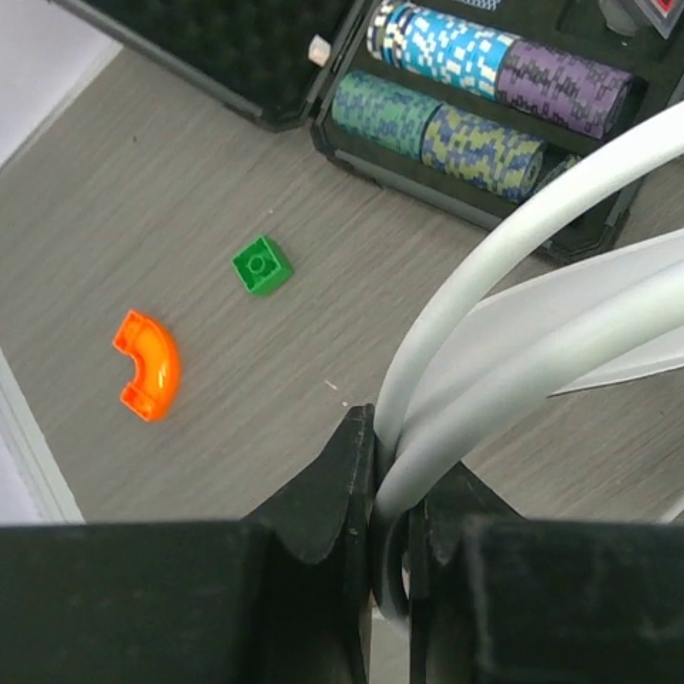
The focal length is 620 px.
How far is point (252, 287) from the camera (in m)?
0.45
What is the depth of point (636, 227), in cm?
38.8
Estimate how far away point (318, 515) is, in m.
0.08
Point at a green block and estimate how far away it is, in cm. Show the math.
Location: (261, 264)
Edges: (247, 245), (275, 288)
Size in pixels = sqrt((275 - 247)**2 + (288 - 245)**2) = 51 px
Actual size ~ 3.9 cm
Distance = focal length * actual size / size in pixels = 620 * 3.9 / 51 = 47.4 cm
